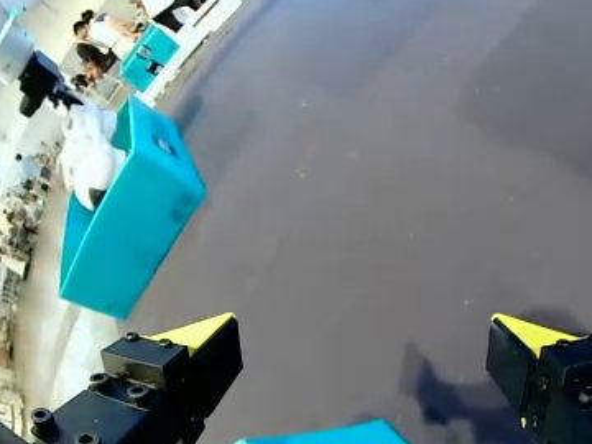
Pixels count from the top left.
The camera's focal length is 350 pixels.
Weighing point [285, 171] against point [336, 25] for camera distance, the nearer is point [285, 171].
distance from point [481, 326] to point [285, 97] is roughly 42.0cm
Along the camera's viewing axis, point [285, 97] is 50.7cm out.
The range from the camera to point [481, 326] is 21.8cm.
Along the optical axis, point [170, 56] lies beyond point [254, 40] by 69.2cm.
